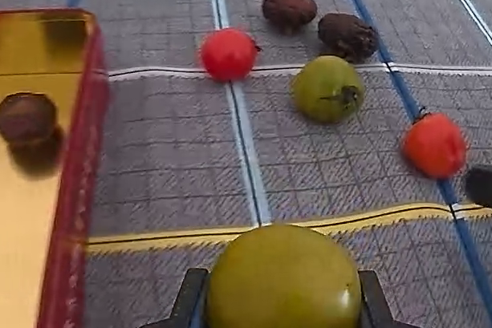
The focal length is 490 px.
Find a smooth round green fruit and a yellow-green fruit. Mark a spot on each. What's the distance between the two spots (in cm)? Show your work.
Smooth round green fruit: pixel (327, 91), depth ~ 25.2 cm
Yellow-green fruit: pixel (282, 308), depth ~ 9.5 cm
Difference across the image ~ 6.8 cm
Depth difference = 25.2 - 9.5 = 15.7 cm
Distance = sqrt(difference across the image**2 + depth difference**2) = sqrt(6.8**2 + 15.7**2) = 17.1 cm
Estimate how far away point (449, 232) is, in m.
0.238
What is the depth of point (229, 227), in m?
0.227
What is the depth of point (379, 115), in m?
0.282
